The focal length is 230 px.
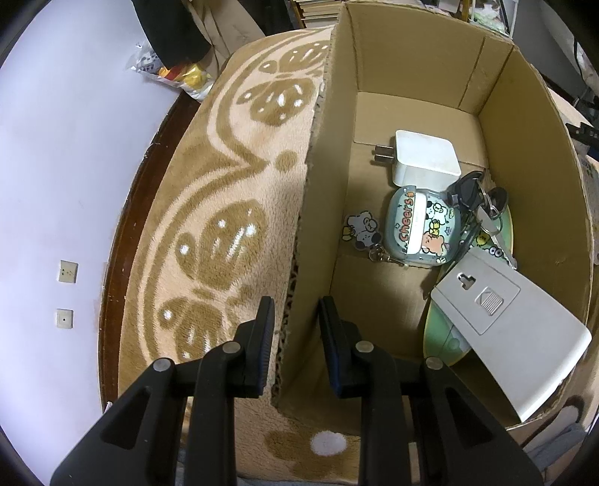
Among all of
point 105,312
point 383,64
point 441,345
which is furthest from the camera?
point 105,312

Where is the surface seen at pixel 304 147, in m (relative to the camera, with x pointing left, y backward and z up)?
(-0.008, -0.206, 0.092)

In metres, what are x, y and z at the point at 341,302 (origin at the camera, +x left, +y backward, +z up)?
(-0.034, -0.167, -0.043)

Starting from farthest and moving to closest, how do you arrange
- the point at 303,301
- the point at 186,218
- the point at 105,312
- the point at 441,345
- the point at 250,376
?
the point at 105,312
the point at 186,218
the point at 441,345
the point at 303,301
the point at 250,376

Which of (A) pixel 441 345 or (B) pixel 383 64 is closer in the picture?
(A) pixel 441 345

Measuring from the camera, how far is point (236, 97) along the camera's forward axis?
266 millimetres

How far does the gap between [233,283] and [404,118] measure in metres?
0.221

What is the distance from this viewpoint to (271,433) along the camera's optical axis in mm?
155

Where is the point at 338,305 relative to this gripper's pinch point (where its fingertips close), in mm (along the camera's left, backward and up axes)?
(-32, -36, -10)

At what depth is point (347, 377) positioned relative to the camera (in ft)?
0.213

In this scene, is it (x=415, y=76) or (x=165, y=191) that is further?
(x=165, y=191)

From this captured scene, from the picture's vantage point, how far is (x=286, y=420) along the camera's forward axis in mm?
157

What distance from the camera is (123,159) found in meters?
0.728

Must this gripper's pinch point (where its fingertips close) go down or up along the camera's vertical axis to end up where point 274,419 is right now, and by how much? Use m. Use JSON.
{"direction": "down", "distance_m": 0.117}

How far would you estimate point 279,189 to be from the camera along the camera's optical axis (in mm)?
205

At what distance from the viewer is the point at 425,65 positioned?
0.126 m

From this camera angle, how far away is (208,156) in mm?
250

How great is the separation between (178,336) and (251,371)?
0.616ft

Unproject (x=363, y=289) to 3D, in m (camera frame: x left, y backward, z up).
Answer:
(-0.049, -0.163, -0.033)

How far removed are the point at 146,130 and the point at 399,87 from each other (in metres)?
1.051

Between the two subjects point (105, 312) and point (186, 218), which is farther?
point (105, 312)

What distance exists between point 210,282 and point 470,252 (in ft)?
0.718

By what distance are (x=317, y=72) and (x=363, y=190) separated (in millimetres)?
183

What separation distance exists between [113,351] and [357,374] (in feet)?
4.121

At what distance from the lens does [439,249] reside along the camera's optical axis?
0.132 m

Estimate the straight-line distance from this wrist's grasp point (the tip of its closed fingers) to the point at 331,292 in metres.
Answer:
0.047

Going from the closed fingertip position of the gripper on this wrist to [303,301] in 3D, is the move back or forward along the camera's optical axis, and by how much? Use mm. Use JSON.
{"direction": "back", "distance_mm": 39}
